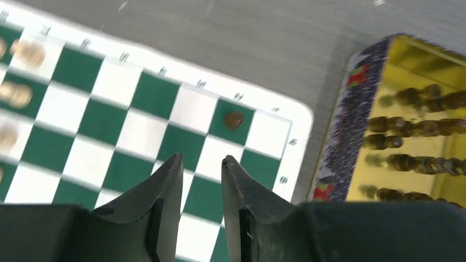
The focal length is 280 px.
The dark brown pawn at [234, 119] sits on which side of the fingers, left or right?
right
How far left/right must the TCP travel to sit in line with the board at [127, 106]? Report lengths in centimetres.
6.7cm left
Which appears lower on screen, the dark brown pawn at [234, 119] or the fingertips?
the fingertips
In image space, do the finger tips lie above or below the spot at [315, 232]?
above
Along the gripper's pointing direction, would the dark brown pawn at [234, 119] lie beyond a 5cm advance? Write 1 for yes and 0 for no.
1
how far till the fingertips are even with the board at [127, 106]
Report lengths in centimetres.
approx. 9.0cm
